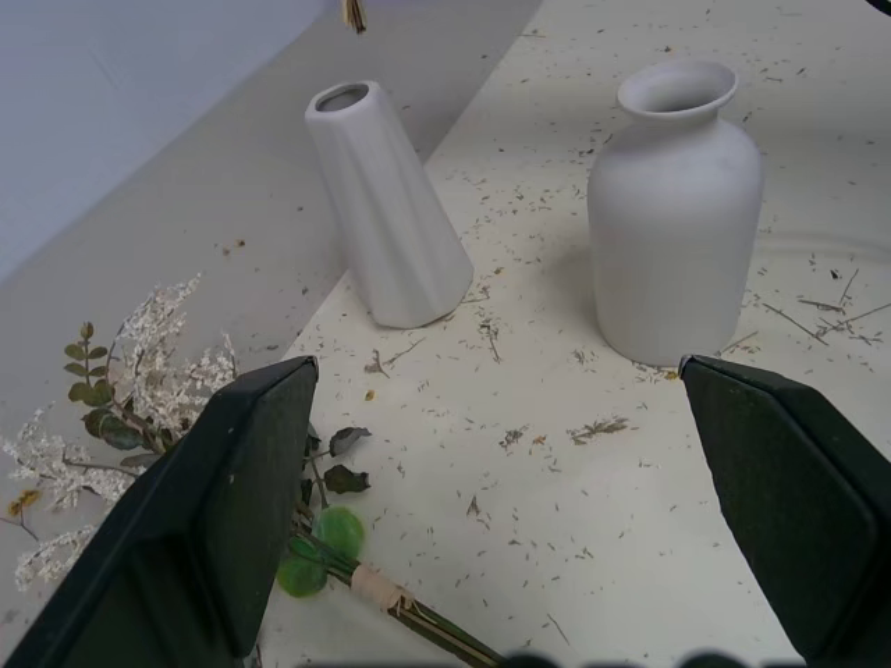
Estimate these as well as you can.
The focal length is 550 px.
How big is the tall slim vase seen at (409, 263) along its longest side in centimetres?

14.3

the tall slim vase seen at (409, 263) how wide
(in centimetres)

5.5

